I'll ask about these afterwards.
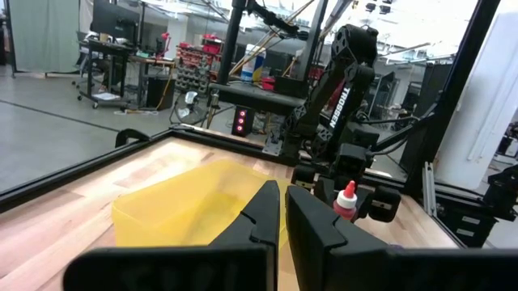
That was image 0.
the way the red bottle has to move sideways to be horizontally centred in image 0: left.
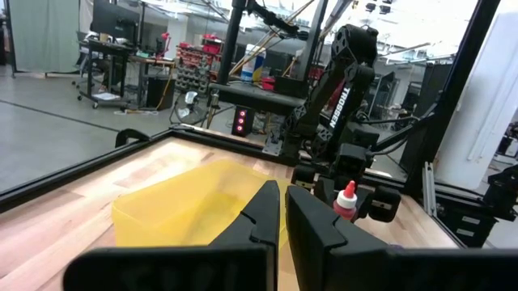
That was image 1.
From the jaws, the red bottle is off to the right as seen in the photo.
